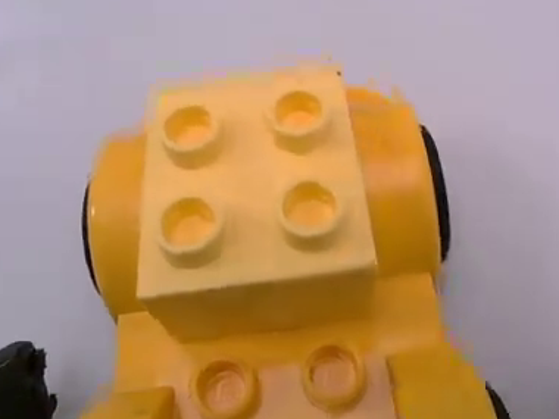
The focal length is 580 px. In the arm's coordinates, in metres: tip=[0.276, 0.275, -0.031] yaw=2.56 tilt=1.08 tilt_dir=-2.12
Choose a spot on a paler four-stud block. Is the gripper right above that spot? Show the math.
Paler four-stud block: pixel (255, 184)
Spot straight below the gripper: (326, 372)
Gap right in the image: about -0.009 m
Gap up in the image: about 0.019 m
Image right, in the arm's axes = (cos(yaw), sin(yaw)) = (cos(2.56), sin(2.56)) = (-0.836, 0.549)
Image up, in the arm's axes = (-sin(yaw), cos(yaw)) = (-0.549, -0.836)
Move = gap right * image right + gap up * image up = -0.009 * (-0.836, 0.549) + 0.019 * (-0.549, -0.836) = (-0.003, -0.021) m
Target = tip + move = (0.276, 0.275) + (-0.003, -0.021) = (0.273, 0.254) m
Distance to move = sqrt((-0.003)^2 + (-0.021)^2) = 0.021 m
Lined up (within 0.02 m)? 0.021 >= 0.02, so no
